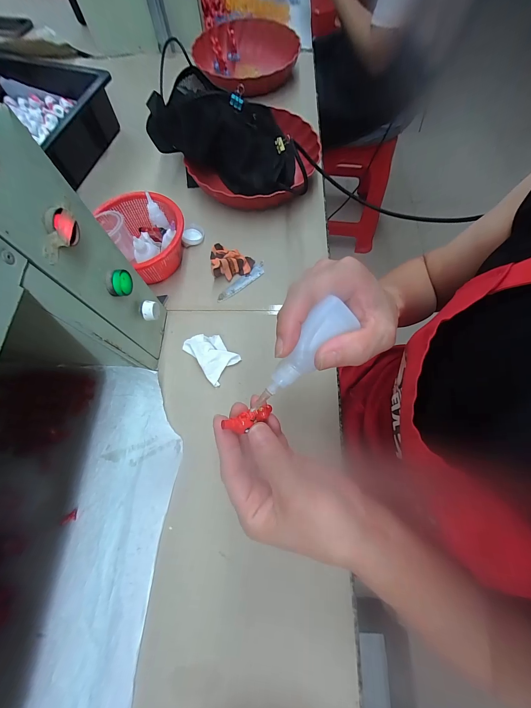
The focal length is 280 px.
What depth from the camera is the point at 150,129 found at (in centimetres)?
46.3

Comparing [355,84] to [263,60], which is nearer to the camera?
[263,60]

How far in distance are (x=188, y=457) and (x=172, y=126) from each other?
20.86 inches

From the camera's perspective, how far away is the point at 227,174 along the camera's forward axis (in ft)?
1.698

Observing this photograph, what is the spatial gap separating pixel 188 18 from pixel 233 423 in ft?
3.403

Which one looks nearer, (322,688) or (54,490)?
(322,688)

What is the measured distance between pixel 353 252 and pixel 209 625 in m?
1.375

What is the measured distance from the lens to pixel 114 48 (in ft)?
2.474

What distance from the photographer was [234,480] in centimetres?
19.5

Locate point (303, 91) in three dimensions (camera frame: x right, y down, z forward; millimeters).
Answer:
(94, -643, 680)

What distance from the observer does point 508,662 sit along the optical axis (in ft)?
0.718

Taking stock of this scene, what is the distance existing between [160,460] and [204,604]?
16.7 centimetres

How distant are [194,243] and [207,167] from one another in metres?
0.160

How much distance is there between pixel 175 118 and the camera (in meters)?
0.456

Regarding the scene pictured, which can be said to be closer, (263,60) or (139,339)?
(139,339)

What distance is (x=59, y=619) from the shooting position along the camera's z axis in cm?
29.9

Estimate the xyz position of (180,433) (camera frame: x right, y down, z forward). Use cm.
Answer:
(-11.6, 10.9, 37.9)

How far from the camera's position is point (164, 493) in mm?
356

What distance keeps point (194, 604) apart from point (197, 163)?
26.13 inches

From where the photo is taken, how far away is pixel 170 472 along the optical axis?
14.29 inches

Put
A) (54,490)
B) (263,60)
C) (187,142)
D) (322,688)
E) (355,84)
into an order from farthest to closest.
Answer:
(355,84)
(263,60)
(187,142)
(54,490)
(322,688)

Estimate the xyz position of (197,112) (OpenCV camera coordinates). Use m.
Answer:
(-0.110, -0.389, 0.447)

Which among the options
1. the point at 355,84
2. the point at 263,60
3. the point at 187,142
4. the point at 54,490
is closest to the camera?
the point at 54,490
